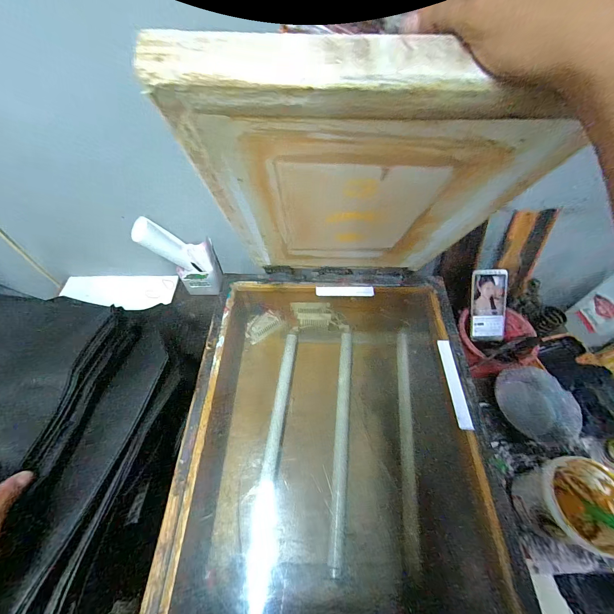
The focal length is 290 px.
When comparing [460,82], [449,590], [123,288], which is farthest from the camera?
[123,288]

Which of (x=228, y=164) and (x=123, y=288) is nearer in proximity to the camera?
(x=228, y=164)

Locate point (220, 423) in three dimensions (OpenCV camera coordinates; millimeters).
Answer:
(-179, 241, 596)

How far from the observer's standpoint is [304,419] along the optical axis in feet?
1.95

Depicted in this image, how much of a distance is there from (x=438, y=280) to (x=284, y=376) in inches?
16.05

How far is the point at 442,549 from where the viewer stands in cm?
44.0

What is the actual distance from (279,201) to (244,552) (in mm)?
566

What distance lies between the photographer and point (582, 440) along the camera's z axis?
582 millimetres

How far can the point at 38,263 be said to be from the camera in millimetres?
841

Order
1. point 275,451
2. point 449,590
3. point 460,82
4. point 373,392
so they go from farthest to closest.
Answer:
point 373,392 > point 275,451 > point 449,590 > point 460,82

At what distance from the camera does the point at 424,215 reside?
0.38 metres

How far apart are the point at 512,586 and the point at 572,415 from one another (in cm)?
36.3

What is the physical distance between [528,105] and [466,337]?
479mm

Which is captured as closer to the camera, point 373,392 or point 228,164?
point 228,164

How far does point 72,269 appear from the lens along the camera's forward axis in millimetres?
897

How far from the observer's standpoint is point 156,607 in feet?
1.20

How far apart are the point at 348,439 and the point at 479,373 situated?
28.7 cm

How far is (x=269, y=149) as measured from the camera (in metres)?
0.26

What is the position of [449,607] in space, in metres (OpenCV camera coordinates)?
(0.198, 0.417, 0.401)

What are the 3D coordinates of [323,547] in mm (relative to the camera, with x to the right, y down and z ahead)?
(27, 390, 468)

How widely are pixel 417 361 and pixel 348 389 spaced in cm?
18.0

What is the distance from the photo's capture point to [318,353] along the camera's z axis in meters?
0.67

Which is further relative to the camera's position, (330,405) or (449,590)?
(330,405)
